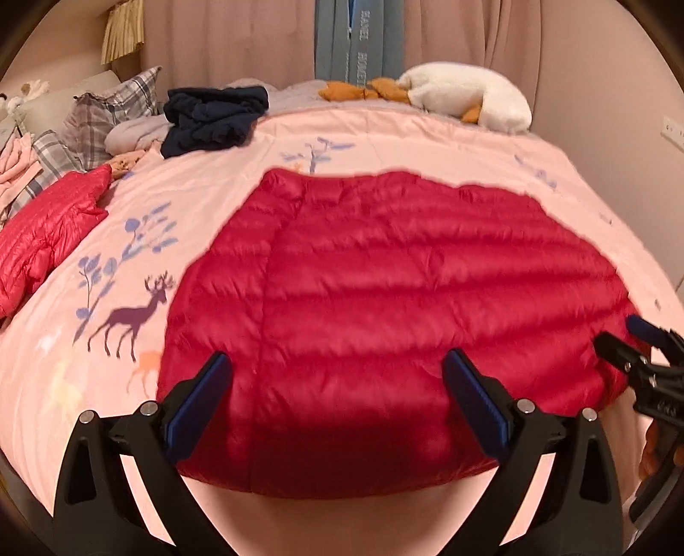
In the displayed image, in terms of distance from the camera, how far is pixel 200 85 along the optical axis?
3.268ft

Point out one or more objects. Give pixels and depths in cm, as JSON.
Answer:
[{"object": "pink bedspread", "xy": [428, 137], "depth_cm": 59.7}, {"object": "red puffer jacket", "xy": [385, 291], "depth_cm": 13.5}, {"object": "white plush goose", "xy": [466, 94], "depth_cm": 61.6}]

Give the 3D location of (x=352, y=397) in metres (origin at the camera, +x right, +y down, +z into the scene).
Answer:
(0.006, 0.052, 0.108)

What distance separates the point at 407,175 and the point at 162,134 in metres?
0.758

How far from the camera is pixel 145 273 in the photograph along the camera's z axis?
9.84 inches

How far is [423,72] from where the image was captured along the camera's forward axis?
646mm

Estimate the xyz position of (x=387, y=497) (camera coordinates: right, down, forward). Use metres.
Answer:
(0.028, 0.126, 0.111)

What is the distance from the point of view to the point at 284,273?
147mm

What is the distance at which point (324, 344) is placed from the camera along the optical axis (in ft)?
0.401

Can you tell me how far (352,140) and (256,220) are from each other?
0.487m

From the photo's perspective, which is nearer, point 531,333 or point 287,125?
point 531,333

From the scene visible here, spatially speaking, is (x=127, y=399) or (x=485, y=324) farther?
(x=127, y=399)

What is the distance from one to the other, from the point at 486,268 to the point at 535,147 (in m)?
0.833

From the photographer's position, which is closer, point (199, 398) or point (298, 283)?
point (199, 398)

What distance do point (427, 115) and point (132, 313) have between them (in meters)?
0.775

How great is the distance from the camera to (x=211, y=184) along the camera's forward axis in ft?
1.355

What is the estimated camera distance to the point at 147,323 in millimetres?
198

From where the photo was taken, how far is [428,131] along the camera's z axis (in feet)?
1.947
